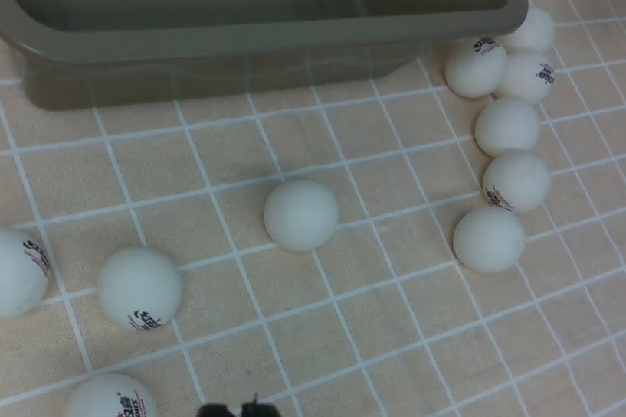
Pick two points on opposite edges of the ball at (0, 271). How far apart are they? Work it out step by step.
Actual span ≈ 3.9 cm
Opposite edges: (0, 227), (0, 317)
Span in pixels = 317 − 227 = 90 px
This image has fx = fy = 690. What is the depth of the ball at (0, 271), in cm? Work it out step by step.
Depth = focal length × actual span ÷ span in pixels = 690 × 3.9 ÷ 90 = 29.9 cm
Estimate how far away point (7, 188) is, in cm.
34.2
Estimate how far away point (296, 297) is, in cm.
38.4
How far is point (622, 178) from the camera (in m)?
0.53
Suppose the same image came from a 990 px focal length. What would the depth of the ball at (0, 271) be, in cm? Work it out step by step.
Depth = focal length × actual span ÷ span in pixels = 990 × 3.9 ÷ 90 = 42.9 cm
